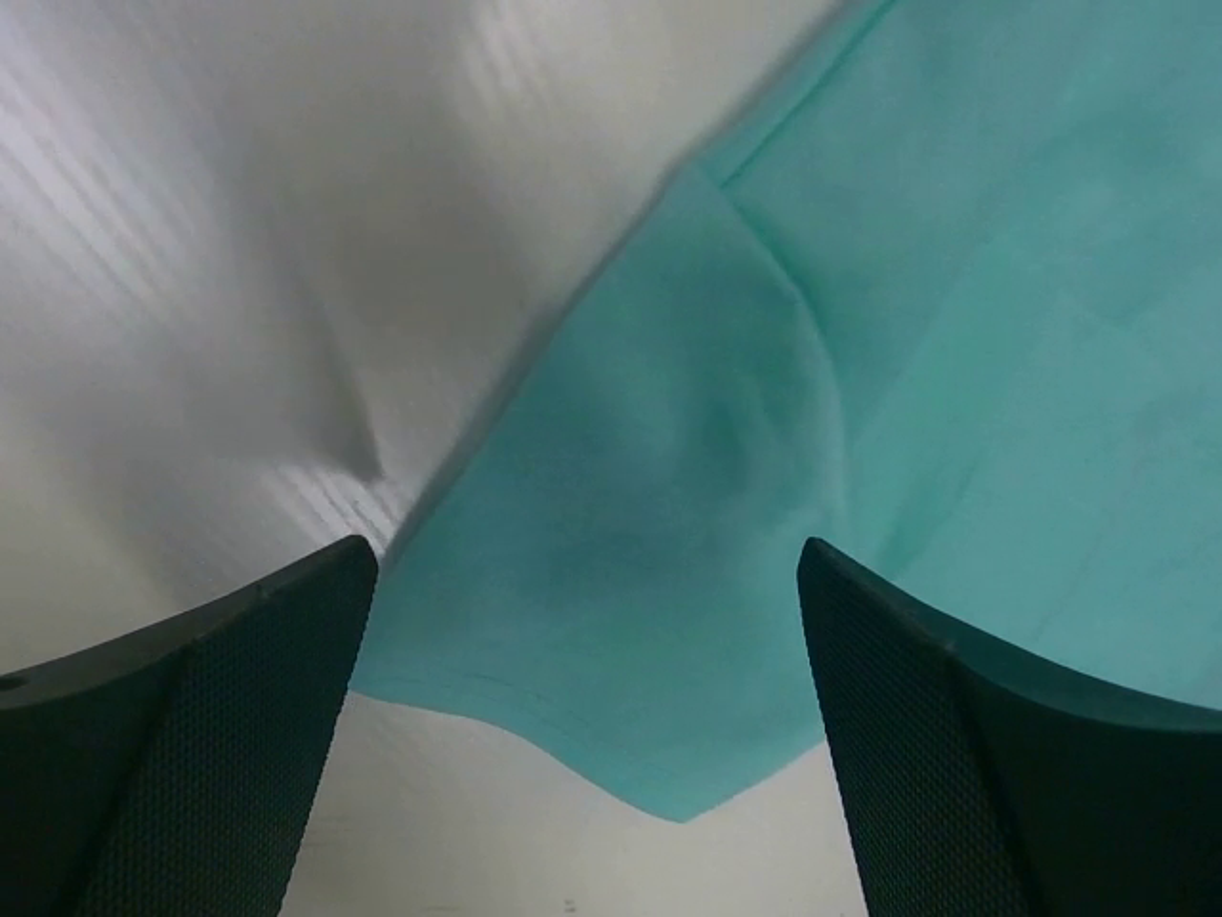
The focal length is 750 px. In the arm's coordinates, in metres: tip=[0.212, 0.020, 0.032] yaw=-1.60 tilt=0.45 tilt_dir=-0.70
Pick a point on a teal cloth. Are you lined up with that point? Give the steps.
Teal cloth: at (909, 325)
Spot straight below the gripper: (553, 484)
Gap right in the image: about 0.085 m
Gap up in the image: about 0.030 m
Image right, in the arm's axes = (cos(yaw), sin(yaw)) = (cos(-1.60), sin(-1.60)) = (-0.029, -1.000)
Image up, in the arm's axes = (-sin(yaw), cos(yaw)) = (1.000, -0.029)
Move = gap right * image right + gap up * image up = 0.085 * (-0.029, -1.000) + 0.030 * (1.000, -0.029) = (0.028, -0.086) m
Goal = tip + move = (0.212, 0.020) + (0.028, -0.086) = (0.240, -0.066) m
Distance to move = sqrt(0.028^2 + (-0.086)^2) = 0.090 m
Lined up (within 0.02 m)? 0.090 >= 0.02, so no
